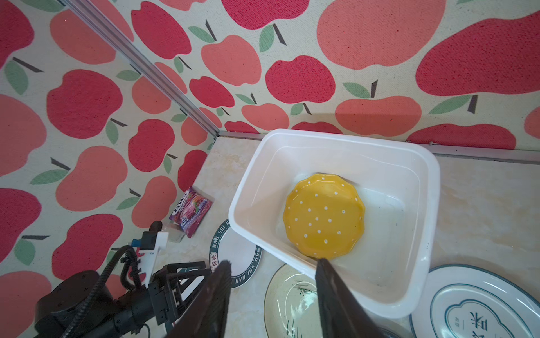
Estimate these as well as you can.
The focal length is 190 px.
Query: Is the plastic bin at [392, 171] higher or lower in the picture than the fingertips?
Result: higher
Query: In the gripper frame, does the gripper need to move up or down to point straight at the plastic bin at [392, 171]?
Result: down
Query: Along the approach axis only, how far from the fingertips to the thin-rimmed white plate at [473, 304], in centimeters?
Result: 12.3
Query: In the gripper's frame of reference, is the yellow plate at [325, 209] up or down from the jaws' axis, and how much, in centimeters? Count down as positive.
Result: 20.8
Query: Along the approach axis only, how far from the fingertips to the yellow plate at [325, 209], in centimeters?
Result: 30.4
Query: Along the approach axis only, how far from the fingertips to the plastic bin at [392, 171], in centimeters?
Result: 26.8
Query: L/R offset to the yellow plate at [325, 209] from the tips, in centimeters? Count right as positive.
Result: 13.0
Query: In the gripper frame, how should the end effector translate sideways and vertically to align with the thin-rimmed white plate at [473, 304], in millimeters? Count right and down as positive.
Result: (335, 246)
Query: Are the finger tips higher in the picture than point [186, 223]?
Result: no
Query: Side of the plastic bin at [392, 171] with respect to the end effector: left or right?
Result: right
